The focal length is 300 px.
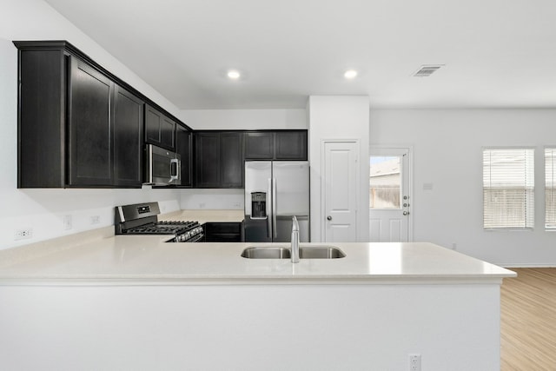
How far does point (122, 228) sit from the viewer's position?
3.06 m

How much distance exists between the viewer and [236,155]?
4688mm

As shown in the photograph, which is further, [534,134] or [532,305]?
[534,134]

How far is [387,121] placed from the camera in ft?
16.7

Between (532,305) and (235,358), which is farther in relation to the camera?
(532,305)

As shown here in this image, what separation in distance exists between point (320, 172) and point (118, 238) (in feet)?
8.83

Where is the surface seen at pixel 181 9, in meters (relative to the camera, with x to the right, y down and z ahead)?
(-0.73, -1.31, 2.23)

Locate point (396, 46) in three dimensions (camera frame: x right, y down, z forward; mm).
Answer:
(1116, -1308, 2809)

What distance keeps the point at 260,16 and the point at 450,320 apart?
2453mm

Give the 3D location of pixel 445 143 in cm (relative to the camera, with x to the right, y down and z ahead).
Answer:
(285, -71, 509)

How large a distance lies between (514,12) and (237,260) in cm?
277

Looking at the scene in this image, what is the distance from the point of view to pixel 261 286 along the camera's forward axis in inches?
66.6

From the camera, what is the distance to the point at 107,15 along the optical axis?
2.29 metres

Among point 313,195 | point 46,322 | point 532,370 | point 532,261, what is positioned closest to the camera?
point 46,322

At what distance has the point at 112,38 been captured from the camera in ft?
8.73

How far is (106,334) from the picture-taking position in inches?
65.9

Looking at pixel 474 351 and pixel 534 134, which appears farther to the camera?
pixel 534 134

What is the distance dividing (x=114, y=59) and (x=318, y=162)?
2760 millimetres

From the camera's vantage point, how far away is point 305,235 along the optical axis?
13.5ft

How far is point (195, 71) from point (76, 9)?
131 cm

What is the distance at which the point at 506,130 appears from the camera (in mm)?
5082

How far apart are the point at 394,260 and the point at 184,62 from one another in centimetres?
279

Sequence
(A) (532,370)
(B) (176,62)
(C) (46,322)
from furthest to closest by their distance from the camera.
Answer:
(B) (176,62)
(A) (532,370)
(C) (46,322)
